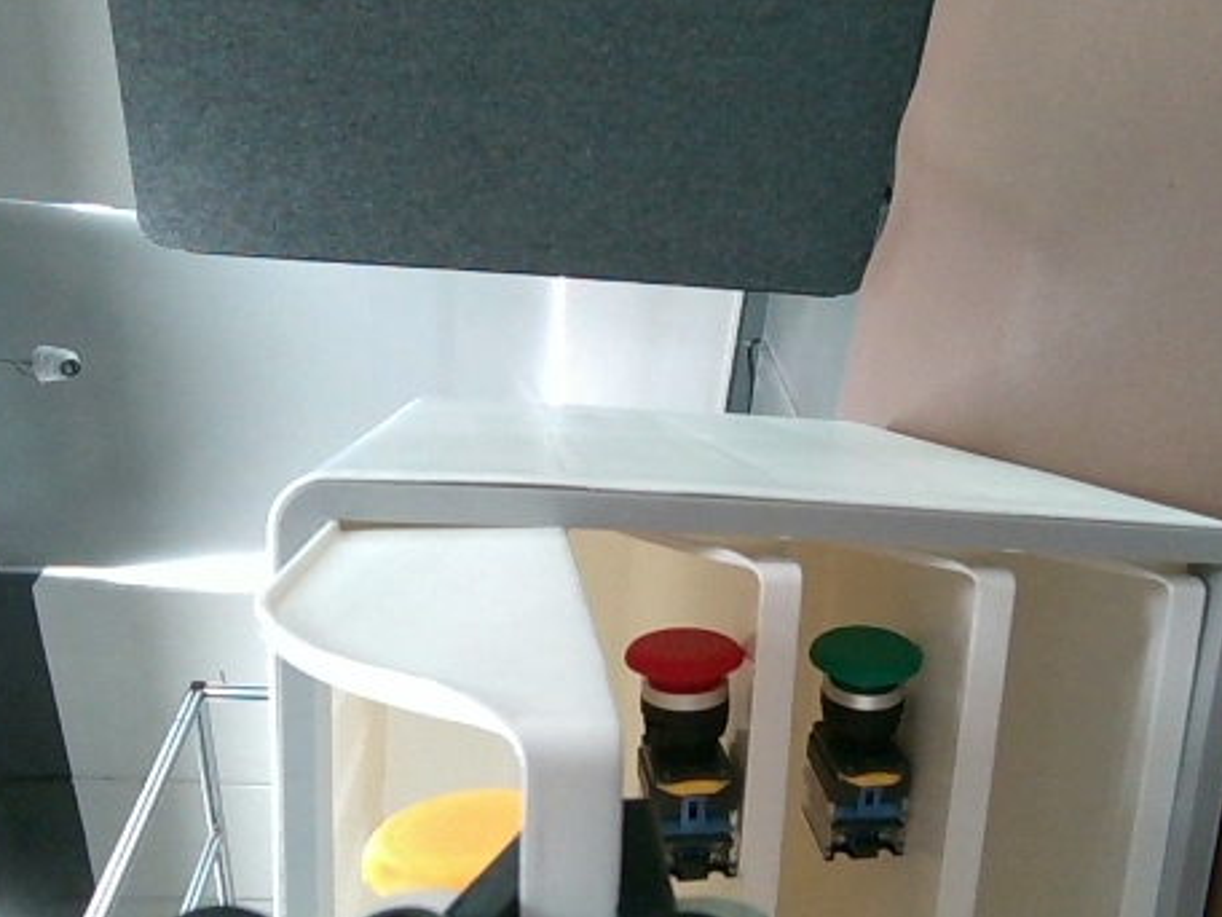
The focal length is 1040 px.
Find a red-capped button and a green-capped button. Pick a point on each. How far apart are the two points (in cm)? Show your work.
Red-capped button: at (684, 660), depth ≈ 33.7 cm
Green-capped button: at (869, 660), depth ≈ 35.9 cm
Offset in the image plane ≈ 6.5 cm
Depth offset = 35.9 - 33.7 = 2.2 cm
Total distance = sqrt(offset in the image plane^2 + depth offset^2) = sqrt(6.5^2 + 2.2^2) = 6.9 cm
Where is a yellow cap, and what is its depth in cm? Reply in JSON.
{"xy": [411, 848], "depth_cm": 22.4}
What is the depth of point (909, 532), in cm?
29.7
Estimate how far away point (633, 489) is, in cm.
29.9
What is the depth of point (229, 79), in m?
2.398
